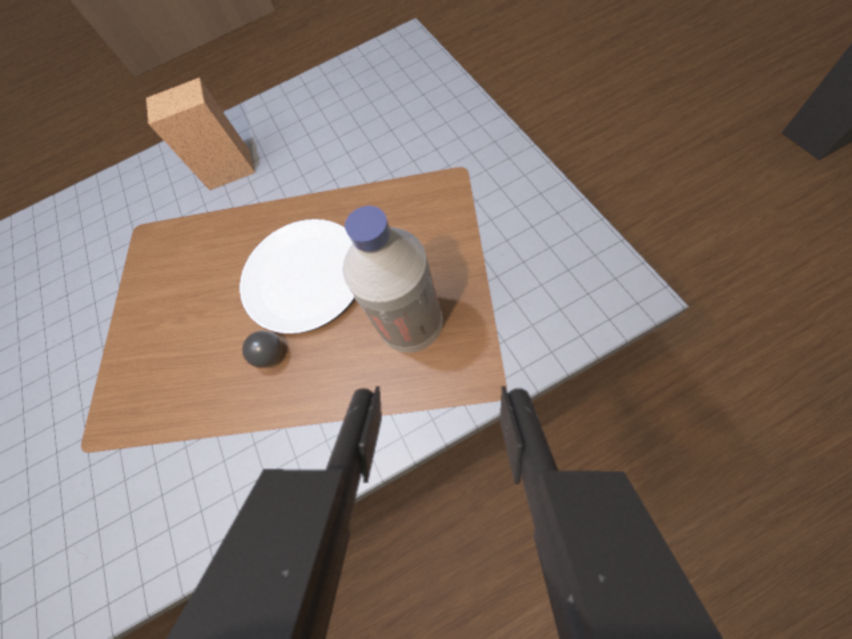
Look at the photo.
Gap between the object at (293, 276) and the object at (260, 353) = 0.5 centimeters
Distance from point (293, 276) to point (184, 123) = 21.7 centimeters
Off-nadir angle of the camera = 25°
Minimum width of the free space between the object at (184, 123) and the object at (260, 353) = 25.5 centimeters
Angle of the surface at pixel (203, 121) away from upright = 0°
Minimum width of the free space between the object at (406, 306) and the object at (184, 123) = 29.0 centimeters
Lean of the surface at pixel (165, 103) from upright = 90°
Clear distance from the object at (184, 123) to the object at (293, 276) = 12.4 centimeters
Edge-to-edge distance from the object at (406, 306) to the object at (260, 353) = 10.3 centimeters
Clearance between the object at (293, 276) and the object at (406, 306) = 3.3 centimeters
